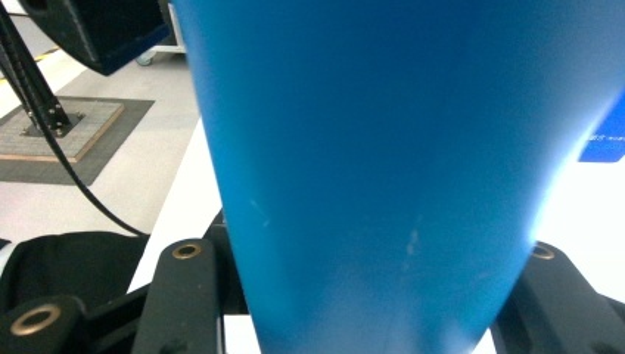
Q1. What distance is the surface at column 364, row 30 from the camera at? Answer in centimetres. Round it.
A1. Roughly 3 centimetres.

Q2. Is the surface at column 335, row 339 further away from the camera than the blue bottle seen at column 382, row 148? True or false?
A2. True.

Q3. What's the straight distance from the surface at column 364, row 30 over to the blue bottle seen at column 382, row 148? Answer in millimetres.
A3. Somewhere around 14 millimetres.

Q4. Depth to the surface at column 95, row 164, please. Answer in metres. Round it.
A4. 1.33 metres or so.

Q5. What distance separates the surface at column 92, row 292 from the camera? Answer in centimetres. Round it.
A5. The depth is 27 centimetres.

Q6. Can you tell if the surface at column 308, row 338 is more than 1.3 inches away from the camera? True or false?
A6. True.

